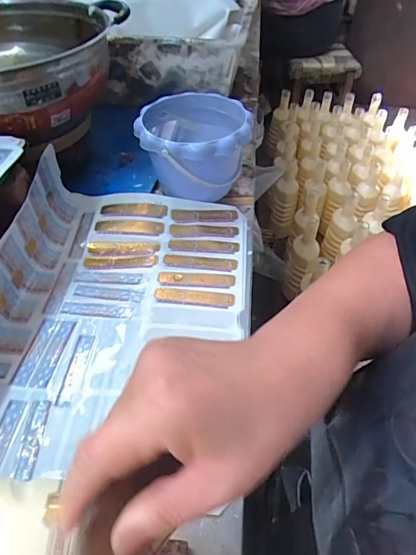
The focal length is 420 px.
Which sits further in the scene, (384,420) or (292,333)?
(292,333)

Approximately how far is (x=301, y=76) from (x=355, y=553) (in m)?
1.933

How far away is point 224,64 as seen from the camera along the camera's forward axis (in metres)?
0.713

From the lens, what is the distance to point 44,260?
0.526 metres

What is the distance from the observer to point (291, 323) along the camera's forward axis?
0.256 meters

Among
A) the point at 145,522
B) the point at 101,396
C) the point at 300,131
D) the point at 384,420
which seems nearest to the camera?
the point at 145,522

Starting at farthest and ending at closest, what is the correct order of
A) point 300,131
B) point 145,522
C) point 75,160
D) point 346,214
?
point 300,131 > point 346,214 > point 75,160 > point 145,522

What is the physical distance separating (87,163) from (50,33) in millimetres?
222

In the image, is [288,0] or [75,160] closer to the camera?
[75,160]

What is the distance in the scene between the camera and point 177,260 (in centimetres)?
53.3

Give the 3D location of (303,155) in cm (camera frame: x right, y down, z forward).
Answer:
(33.6, -42.7, 148.0)

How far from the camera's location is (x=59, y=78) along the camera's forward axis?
0.496 meters

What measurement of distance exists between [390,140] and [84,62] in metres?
1.266

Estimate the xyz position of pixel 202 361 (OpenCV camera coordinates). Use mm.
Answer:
(-3, 41, 204)

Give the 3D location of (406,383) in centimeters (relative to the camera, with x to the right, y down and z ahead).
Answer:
(10.4, 5.5, 22.0)

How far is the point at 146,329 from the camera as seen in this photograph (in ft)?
1.490

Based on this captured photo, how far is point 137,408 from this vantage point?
0.185 meters

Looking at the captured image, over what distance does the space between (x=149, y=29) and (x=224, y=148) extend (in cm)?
60.2

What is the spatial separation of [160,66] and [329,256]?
2.389ft

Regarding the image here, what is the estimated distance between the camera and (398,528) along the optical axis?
19.4 centimetres

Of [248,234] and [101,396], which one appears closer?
[101,396]

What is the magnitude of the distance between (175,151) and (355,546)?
0.432m

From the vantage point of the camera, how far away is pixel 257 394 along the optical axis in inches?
7.76
